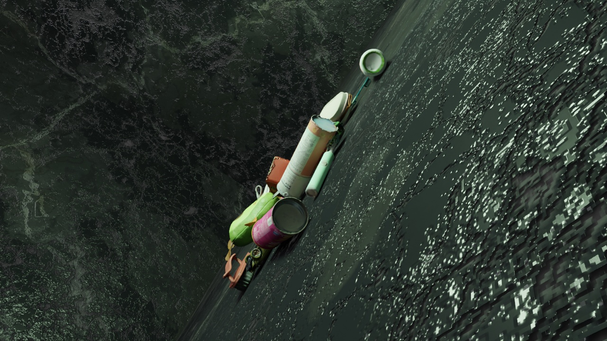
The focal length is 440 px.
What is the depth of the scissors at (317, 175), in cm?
117.4
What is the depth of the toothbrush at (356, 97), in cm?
124.7
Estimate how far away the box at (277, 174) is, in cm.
131.7
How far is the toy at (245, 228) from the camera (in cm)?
133.0
